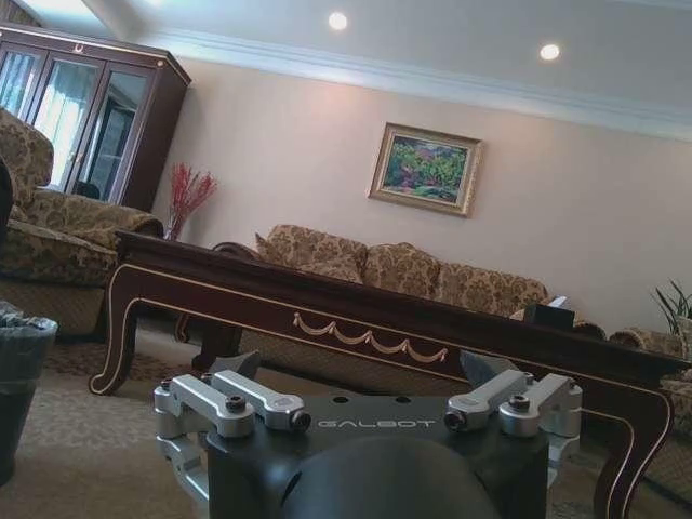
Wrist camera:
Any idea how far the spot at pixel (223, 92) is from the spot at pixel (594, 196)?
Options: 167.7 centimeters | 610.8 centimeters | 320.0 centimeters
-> 320.0 centimeters
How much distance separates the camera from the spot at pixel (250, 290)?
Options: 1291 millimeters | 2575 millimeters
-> 1291 millimeters
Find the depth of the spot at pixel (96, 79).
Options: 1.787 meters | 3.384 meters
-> 3.384 meters
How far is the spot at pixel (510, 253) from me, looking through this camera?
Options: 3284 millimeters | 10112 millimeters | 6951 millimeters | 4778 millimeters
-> 3284 millimeters
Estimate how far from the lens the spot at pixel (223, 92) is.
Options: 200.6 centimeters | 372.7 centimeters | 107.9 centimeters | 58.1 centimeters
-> 372.7 centimeters
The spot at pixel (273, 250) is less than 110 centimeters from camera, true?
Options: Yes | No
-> No
